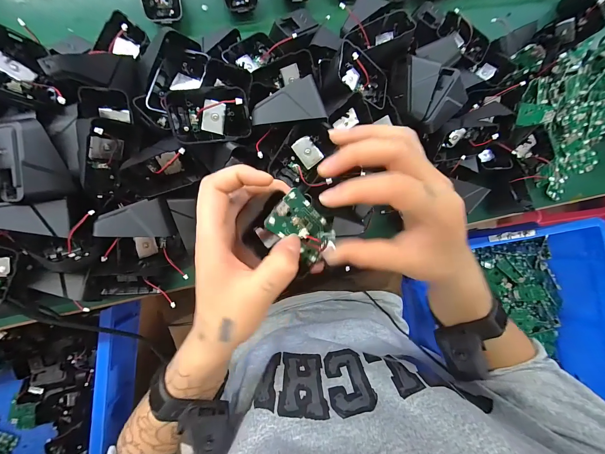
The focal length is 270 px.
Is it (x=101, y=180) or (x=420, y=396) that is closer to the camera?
(x=420, y=396)

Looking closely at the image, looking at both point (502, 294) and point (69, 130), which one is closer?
point (69, 130)

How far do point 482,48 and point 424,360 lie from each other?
1.343 ft

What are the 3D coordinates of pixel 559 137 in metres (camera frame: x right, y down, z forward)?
(0.372, -0.129, 0.396)

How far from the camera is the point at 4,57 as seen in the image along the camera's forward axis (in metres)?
0.234

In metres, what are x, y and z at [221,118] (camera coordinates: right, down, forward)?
(-0.077, -0.103, 0.259)

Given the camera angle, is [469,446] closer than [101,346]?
Yes

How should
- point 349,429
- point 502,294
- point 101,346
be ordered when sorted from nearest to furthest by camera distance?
point 349,429 < point 101,346 < point 502,294

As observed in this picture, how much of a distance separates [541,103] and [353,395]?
0.439m

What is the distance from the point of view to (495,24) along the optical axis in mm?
377

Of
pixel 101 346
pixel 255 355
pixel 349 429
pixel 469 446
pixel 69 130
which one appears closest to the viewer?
pixel 469 446

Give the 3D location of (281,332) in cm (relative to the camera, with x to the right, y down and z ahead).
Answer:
(-2.8, 14.1, 36.4)

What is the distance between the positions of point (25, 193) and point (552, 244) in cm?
92.2

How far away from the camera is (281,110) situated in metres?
0.241

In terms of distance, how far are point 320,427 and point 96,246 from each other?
261mm

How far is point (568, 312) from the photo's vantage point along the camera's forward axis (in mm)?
626

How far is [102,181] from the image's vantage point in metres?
0.261

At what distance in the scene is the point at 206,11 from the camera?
34.9 cm

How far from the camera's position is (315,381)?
0.267m

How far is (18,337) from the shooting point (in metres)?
0.539

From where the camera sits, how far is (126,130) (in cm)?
25.8

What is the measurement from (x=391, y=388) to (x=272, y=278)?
16.3 cm

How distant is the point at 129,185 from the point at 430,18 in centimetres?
40.6
